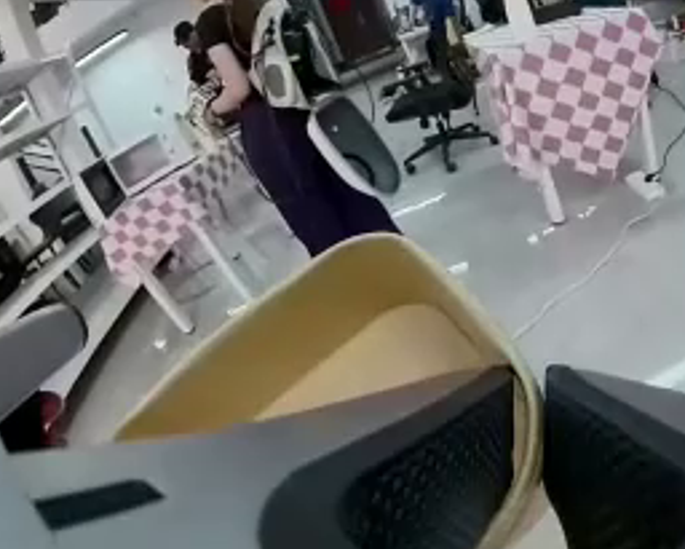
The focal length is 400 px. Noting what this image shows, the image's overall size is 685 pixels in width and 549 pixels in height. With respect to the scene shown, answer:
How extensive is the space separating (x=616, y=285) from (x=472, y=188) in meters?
1.181

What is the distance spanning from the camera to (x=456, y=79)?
230.4 centimetres

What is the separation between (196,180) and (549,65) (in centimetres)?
168.1

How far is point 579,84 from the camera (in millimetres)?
1149

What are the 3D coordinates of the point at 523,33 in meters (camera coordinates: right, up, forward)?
(0.579, 0.858, 1.180)

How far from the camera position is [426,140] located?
111.32 inches

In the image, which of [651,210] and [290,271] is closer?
[651,210]

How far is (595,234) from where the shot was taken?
134.9 cm

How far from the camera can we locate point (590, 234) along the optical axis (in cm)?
136.6

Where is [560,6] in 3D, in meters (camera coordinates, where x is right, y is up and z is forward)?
(0.795, 1.088, 1.243)

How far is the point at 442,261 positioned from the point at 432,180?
911 millimetres

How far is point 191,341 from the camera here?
243.7 cm

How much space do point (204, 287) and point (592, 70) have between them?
2.660 m

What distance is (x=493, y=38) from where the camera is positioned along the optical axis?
56.48 inches

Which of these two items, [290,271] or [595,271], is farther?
[290,271]

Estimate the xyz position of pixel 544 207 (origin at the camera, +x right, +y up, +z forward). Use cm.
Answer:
(88.9, 28.6, 166.8)

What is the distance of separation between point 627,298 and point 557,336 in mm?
258

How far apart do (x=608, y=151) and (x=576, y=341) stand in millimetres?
779

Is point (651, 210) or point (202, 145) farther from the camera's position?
point (202, 145)

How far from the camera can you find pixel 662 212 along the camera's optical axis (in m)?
1.198

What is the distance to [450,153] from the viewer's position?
2707mm
